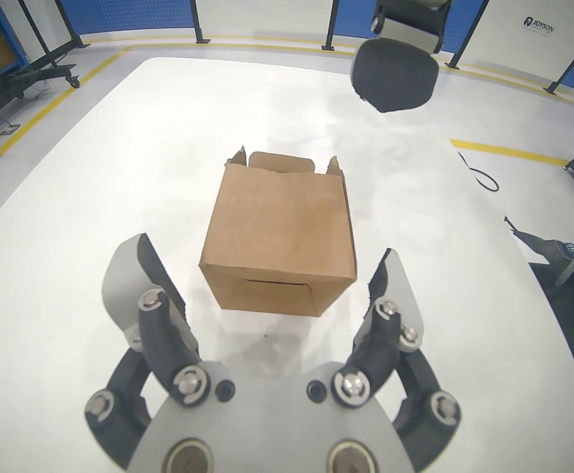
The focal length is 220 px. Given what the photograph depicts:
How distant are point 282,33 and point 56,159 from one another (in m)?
2.977

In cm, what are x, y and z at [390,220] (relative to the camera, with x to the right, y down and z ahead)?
(13.1, -2.2, 23.9)

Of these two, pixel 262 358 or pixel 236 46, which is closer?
pixel 262 358

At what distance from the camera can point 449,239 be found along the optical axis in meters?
0.229

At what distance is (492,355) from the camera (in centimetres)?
16.3

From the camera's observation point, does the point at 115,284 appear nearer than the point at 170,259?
Yes

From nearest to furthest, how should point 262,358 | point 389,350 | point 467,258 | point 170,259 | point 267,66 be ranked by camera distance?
point 389,350 → point 262,358 → point 170,259 → point 467,258 → point 267,66

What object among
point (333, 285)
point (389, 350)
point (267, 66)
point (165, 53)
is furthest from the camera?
point (165, 53)

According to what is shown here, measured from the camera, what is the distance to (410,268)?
20.6 centimetres

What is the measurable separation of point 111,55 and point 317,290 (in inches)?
132.65

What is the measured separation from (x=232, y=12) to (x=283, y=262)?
3.149m

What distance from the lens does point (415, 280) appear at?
199 millimetres

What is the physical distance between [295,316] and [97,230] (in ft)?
0.676

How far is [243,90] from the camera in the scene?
0.387 m

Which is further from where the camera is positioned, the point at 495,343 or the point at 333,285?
the point at 495,343

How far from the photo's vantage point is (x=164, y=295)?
3.02 inches

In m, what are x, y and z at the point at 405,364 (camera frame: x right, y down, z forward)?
(0.048, 0.046, 0.076)

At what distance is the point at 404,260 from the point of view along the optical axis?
0.210 m

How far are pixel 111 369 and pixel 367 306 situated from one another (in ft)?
0.653

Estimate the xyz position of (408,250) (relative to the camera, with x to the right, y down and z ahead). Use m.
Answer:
(0.138, 0.010, 0.217)

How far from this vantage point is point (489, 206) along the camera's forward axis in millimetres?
265

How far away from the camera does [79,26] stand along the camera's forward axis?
2149 millimetres

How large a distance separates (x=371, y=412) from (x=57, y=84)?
3.008m
